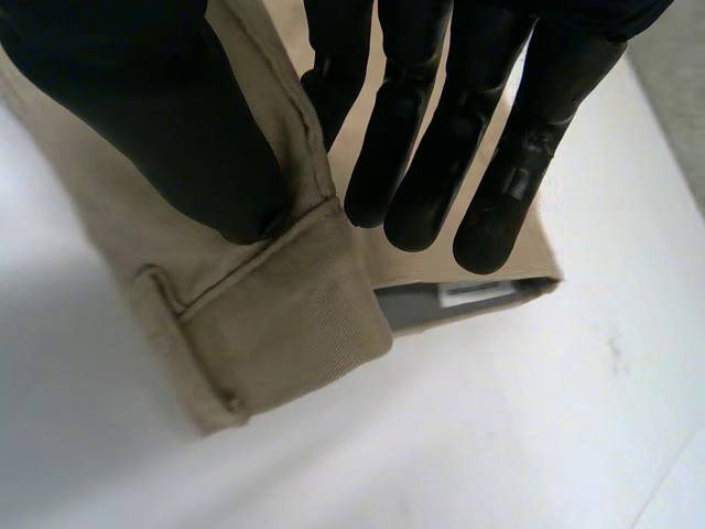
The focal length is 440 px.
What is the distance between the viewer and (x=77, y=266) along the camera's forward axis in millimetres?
178

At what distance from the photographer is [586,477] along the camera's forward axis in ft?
1.017

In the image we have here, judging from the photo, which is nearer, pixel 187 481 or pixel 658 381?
pixel 187 481

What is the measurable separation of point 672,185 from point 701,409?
30.7 centimetres

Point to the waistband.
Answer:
[275, 320]

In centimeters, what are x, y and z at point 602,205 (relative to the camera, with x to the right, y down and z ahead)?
(26.3, -5.8, 44.7)

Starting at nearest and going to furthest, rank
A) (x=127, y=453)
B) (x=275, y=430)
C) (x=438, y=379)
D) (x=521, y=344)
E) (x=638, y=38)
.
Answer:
(x=127, y=453)
(x=275, y=430)
(x=438, y=379)
(x=521, y=344)
(x=638, y=38)

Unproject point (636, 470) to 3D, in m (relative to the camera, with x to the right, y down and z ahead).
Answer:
(0.231, 0.168, 0.345)

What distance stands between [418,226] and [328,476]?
14.5 cm

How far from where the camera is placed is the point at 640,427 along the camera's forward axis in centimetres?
36.5

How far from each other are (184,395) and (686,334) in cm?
52.5

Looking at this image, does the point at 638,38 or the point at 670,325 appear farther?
the point at 638,38

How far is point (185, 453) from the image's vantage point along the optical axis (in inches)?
7.06

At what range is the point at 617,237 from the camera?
445 millimetres

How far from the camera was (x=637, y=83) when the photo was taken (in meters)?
0.635

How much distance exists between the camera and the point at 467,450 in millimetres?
259

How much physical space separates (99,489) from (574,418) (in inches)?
12.15

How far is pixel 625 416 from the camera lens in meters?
0.357
